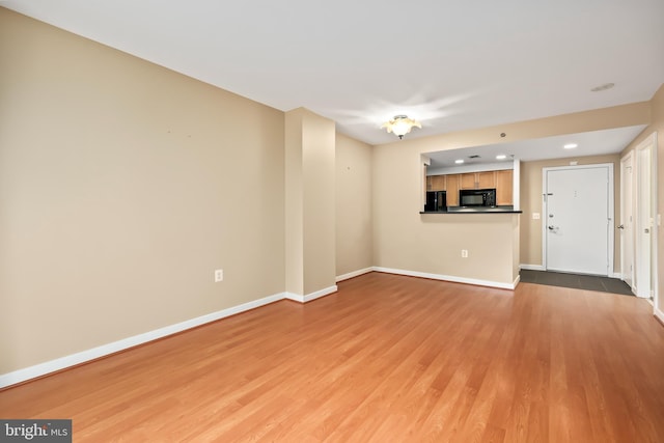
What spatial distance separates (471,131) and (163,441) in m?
4.92

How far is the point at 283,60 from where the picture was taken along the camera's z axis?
2.48 metres

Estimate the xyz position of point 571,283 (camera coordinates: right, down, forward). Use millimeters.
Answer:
(3845, 1001, 4539)

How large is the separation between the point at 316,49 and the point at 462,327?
9.62 feet

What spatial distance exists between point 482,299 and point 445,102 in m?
2.58

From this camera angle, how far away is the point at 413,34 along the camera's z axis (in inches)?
83.1

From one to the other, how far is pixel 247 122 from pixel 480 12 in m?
2.45

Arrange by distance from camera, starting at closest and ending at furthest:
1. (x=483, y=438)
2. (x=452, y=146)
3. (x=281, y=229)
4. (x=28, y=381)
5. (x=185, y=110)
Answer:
(x=483, y=438), (x=28, y=381), (x=185, y=110), (x=281, y=229), (x=452, y=146)

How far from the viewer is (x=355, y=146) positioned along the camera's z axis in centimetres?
505

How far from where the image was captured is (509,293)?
4.04 m

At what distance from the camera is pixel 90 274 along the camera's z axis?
219 cm

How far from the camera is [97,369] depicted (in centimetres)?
208

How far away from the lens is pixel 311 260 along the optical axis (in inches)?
148

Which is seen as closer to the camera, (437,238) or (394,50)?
(394,50)

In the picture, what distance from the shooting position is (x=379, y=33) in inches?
82.8

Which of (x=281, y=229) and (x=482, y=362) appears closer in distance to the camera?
(x=482, y=362)

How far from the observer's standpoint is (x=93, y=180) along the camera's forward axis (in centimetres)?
220

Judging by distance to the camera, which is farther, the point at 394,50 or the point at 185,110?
the point at 185,110

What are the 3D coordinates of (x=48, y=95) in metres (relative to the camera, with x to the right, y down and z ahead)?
(-2.01, -0.89, 2.00)

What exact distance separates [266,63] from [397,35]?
116 cm

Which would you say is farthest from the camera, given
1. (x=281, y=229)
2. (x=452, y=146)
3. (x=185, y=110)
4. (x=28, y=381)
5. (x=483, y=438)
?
(x=452, y=146)

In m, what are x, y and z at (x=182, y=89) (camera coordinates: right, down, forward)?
(-1.44, -1.27, 2.72)

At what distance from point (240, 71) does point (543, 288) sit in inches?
196
